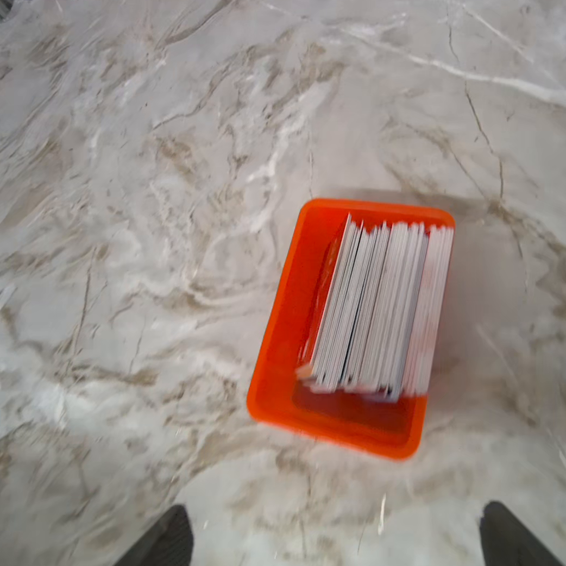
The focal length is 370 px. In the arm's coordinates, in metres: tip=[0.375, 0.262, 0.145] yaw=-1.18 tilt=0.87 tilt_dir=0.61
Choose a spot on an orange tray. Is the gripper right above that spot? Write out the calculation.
Orange tray: at (291, 307)
Going straight down, the gripper lands at: (389, 492)
Gap right in the picture: about -0.051 m
Gap up in the picture: about 0.099 m
Picture right, in the arm's axes = (cos(yaw), sin(yaw)) = (cos(-1.18), sin(-1.18)) = (0.381, -0.925)
Picture up, in the arm's axes = (-sin(yaw), cos(yaw)) = (0.925, 0.381)
Move = gap right * picture right + gap up * picture up = -0.051 * (0.381, -0.925) + 0.099 * (0.925, 0.381) = (0.072, 0.085) m
New position = tip + move = (0.375, 0.262) + (0.072, 0.085) = (0.447, 0.347) m
Distance to move = sqrt(0.072^2 + 0.085^2) = 0.111 m
Lined up (within 0.02 m)? 0.111 >= 0.02, so no
